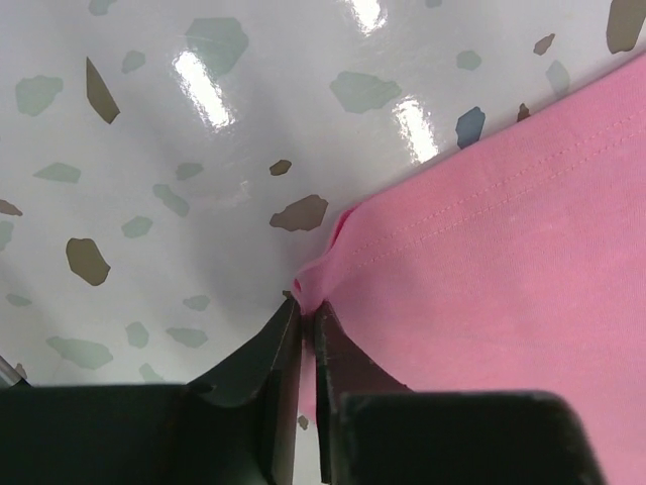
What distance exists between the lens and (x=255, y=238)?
141mm

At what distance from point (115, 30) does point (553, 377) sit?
0.676 feet

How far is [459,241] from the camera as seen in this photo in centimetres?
14.0

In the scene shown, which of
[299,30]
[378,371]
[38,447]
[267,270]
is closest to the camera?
[38,447]

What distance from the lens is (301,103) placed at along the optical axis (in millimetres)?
125

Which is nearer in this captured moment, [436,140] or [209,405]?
[209,405]

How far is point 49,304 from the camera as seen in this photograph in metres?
0.148

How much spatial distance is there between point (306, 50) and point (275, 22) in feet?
0.039

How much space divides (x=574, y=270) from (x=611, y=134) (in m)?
0.049

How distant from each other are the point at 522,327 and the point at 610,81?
91 millimetres

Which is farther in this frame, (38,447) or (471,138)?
(471,138)

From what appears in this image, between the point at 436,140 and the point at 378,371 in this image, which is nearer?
the point at 378,371

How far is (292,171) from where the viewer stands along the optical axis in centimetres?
13.2

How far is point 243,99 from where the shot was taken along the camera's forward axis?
0.124 metres

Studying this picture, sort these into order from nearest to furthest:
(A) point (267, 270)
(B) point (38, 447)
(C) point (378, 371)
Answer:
(B) point (38, 447)
(C) point (378, 371)
(A) point (267, 270)

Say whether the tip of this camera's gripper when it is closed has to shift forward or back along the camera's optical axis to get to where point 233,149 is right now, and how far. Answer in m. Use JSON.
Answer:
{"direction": "back", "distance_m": 0.019}

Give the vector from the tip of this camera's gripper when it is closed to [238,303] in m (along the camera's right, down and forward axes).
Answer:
(-0.026, -0.002, 0.002)

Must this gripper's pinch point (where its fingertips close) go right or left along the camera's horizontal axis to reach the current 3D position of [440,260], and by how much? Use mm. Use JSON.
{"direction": "right", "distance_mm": 48}

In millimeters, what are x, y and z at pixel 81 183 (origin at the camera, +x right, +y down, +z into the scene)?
(-84, -21, 132)

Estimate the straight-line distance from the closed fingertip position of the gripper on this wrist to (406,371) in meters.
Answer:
0.050

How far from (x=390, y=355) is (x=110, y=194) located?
0.119 metres

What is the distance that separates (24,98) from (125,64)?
0.113 ft

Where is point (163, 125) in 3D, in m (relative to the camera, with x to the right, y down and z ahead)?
(-0.054, -0.038, 0.126)

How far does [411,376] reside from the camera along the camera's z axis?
0.533 ft

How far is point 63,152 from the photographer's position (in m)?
0.128

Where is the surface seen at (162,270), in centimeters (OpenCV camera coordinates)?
(-6.2, 0.9, 14.4)

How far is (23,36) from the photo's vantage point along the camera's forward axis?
0.116 metres
